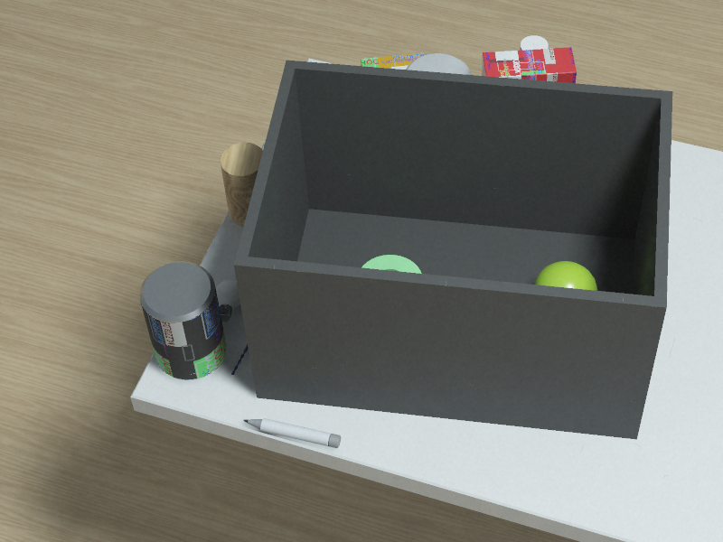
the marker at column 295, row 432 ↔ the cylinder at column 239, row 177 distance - 0.29 meters
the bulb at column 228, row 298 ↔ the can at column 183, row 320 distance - 0.12 meters
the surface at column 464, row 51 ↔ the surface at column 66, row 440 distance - 1.05 meters
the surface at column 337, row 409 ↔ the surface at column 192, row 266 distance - 0.20 meters
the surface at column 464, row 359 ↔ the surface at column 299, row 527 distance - 0.84 meters
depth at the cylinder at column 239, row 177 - 1.53 meters
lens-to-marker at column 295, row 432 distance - 1.42 meters
